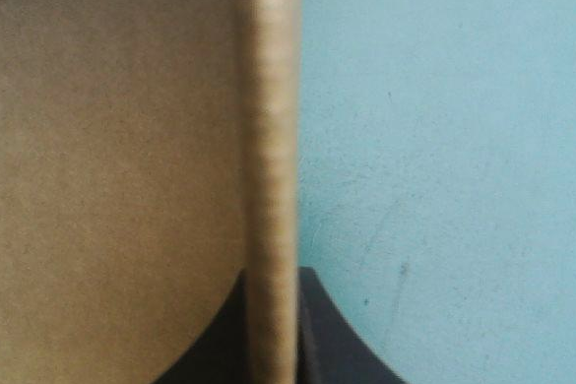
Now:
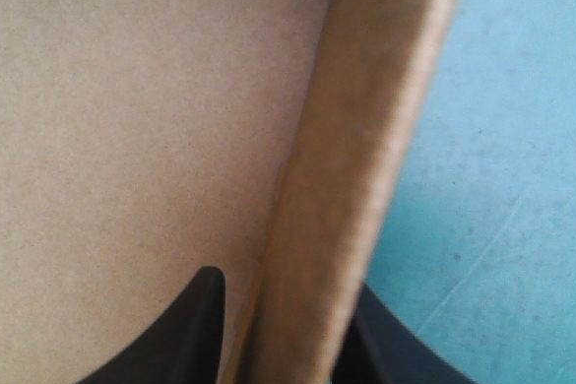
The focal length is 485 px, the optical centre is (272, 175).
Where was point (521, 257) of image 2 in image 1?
[303, 179]
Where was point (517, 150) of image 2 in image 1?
[301, 141]
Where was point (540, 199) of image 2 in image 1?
[309, 158]
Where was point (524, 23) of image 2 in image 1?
[301, 100]
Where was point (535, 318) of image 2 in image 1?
[309, 203]
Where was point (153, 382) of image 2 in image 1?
on the gripper
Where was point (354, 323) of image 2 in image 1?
on the gripper
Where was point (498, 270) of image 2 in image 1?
[295, 184]
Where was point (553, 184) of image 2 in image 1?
[313, 153]
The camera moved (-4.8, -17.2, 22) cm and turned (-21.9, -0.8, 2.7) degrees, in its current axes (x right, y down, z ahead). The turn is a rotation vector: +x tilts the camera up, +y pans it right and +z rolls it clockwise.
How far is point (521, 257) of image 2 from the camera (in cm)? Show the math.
Match in image 1: (303, 179)
Lens distortion: small
Without the rotation = (303, 179) rotated by (21.9, 0.8, -2.7) degrees = (308, -17)
Shift in y = -17 − 257 = -274 px
Pixels from centre = -17 − 175 = -192 px
Depth = (focal length × move down − pixels from centre × move ahead) ÷ shift = (485 × (-17.2) − (-192) × 22) ÷ (-274) = (-8342 − (-4224)) ÷ (-274) = -4118 ÷ (-274) = 15.0 cm
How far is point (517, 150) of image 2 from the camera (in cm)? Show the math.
Match in image 1: (301, 141)
Lens distortion: small
Without the rotation = (301, 141) rotated by (21.9, 0.8, -2.7) degrees = (305, -62)
Shift in x = 305 − 517 = -212 px
Pixels from centre = 305 − 272 = 33 px
Depth = (focal length × move right − pixels from centre × move ahead) ÷ shift = (485 × (-4.8) − 33 × 22) ÷ (-212) = (-2328 − 726) ÷ (-212) = -3054 ÷ (-212) = 14.4 cm
